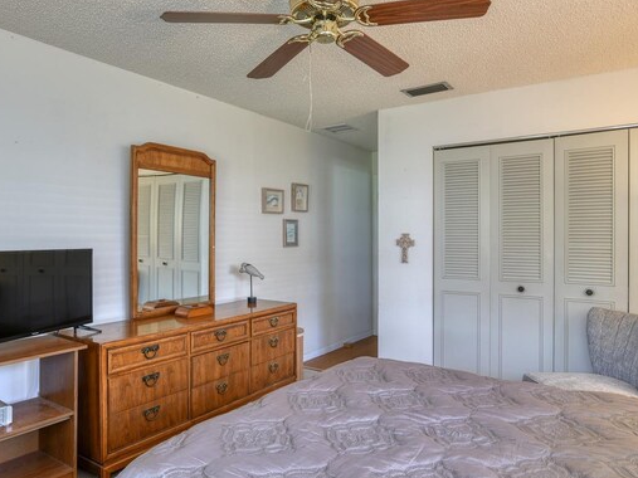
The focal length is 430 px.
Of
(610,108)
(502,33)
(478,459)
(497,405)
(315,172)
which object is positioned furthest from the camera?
(315,172)

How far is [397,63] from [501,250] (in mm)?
1931

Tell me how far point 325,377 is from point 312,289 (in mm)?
2741

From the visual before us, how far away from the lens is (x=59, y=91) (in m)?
2.69

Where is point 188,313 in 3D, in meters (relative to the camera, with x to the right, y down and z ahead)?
(-0.91, 0.52, 3.05)

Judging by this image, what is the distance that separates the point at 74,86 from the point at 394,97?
2327 millimetres

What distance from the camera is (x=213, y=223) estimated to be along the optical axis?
3.53m

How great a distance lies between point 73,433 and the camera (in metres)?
2.26

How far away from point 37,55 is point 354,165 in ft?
11.9

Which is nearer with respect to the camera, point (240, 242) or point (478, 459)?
point (478, 459)

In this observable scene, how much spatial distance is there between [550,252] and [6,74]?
146 inches

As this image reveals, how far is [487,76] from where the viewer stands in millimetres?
3107

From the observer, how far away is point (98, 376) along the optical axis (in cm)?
233

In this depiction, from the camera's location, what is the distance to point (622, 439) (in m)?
1.45

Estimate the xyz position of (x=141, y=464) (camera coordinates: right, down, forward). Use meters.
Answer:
(-0.55, 0.70, 1.34)

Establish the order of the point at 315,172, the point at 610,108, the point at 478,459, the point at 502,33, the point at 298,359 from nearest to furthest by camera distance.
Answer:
the point at 478,459 → the point at 502,33 → the point at 610,108 → the point at 298,359 → the point at 315,172

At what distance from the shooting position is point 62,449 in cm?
232

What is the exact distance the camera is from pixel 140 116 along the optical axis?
314cm

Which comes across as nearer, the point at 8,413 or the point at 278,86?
the point at 8,413

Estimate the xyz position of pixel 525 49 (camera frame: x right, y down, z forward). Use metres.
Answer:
(1.27, -1.16, 2.65)

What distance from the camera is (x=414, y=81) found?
3207mm

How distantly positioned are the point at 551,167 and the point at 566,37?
1.03m
